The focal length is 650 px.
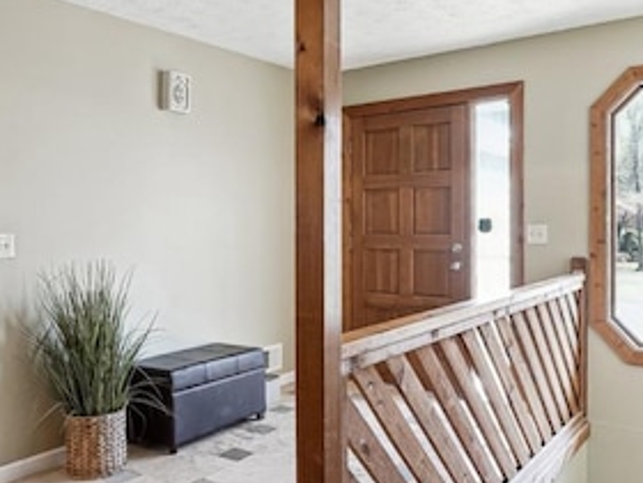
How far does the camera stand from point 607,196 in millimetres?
4148

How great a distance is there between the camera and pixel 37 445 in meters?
3.24

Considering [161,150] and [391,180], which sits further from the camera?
[391,180]

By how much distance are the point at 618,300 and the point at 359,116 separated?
2189 millimetres

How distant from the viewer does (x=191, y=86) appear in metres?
4.17

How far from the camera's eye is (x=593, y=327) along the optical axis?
13.8 feet

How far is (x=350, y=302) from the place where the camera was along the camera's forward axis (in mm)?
5170

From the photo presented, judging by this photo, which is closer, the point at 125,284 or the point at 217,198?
the point at 125,284

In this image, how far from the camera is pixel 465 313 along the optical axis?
265cm

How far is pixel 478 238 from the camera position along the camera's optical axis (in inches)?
184

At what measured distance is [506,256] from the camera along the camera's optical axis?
4.63 m

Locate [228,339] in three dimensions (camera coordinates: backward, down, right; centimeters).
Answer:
(-457, 67, -67)

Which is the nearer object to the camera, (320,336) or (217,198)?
(320,336)

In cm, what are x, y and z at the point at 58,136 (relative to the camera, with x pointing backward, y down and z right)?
(-328, -55, -139)

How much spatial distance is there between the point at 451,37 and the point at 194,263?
2.25m

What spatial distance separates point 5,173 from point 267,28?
185 centimetres

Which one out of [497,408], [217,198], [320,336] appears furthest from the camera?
[217,198]

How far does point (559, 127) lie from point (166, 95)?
248 cm

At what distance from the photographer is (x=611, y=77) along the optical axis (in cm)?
410

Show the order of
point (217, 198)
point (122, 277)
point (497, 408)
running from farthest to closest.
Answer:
point (217, 198) > point (122, 277) > point (497, 408)

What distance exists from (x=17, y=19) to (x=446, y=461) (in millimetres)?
2802

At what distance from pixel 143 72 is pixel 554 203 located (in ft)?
8.85

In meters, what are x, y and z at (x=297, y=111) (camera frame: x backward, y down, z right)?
(-1.65, -0.33, -0.07)
